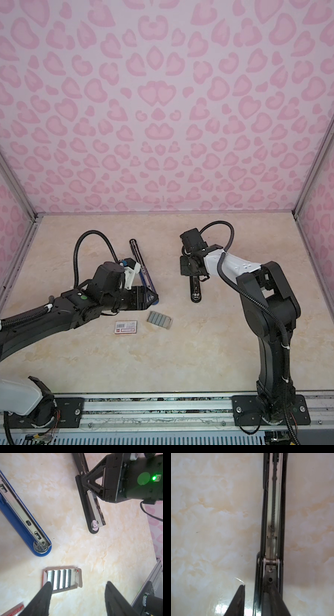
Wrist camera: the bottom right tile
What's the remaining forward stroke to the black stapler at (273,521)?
0.034 metres
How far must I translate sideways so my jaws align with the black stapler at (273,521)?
Right by 0.019 metres
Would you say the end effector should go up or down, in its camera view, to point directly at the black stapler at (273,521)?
Up
